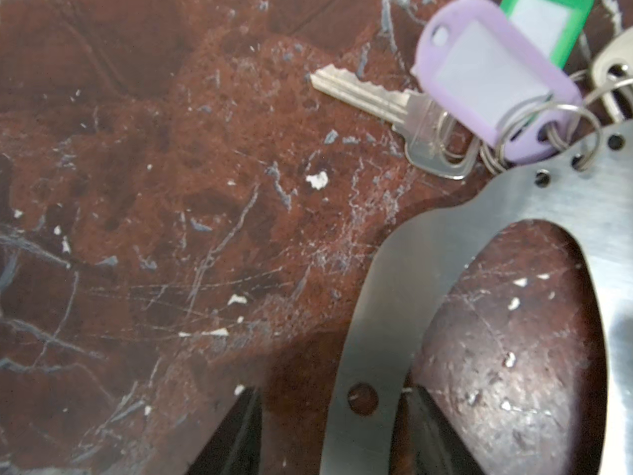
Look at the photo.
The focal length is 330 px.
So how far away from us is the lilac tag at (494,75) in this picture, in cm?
7.8 cm

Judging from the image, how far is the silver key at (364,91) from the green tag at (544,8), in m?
0.051 m

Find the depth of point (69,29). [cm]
11.2 cm

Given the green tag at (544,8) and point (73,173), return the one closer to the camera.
The green tag at (544,8)

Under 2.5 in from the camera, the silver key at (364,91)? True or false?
False

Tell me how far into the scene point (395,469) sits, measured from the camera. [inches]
4.0 in

